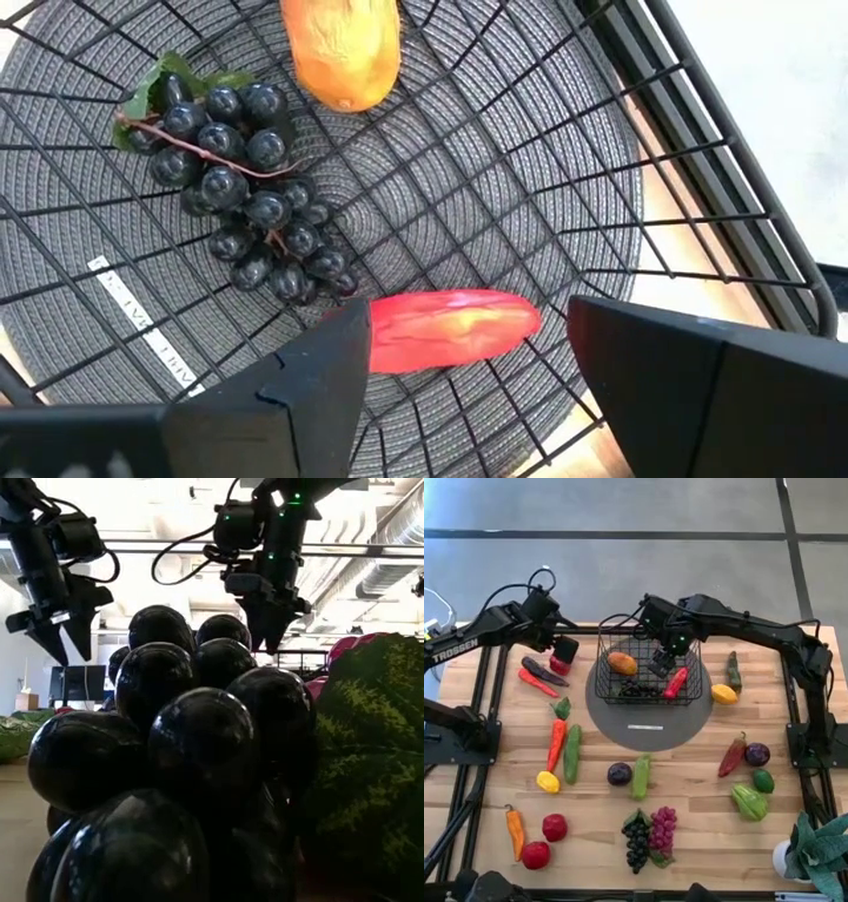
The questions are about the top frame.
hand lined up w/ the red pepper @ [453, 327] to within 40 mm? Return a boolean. False
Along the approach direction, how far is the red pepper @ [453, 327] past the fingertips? ~99 mm
